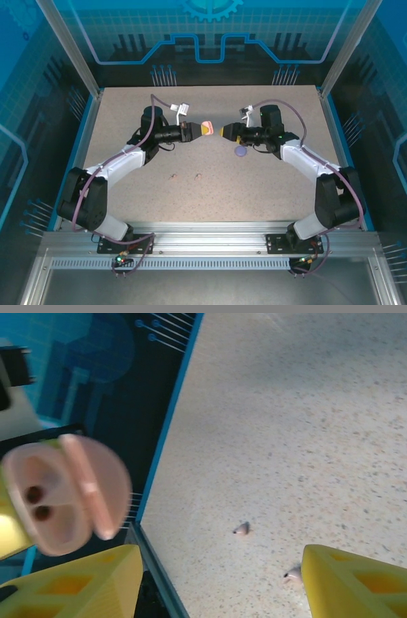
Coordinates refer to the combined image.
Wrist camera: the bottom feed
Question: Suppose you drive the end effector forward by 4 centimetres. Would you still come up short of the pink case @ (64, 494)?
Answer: no

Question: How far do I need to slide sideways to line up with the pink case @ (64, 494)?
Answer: 2.4 inches left

